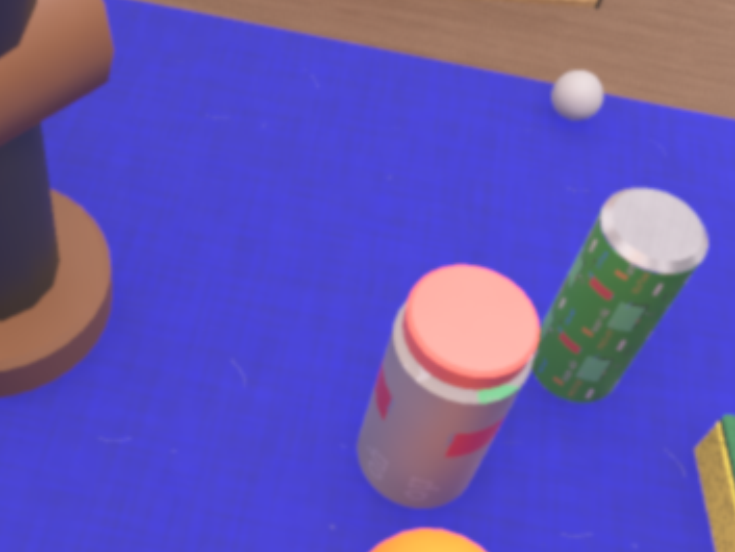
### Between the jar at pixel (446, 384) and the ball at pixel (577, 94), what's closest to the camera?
It's the jar.

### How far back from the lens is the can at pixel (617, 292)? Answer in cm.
51.8cm.

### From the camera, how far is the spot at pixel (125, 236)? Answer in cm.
Its depth is about 62.4cm.

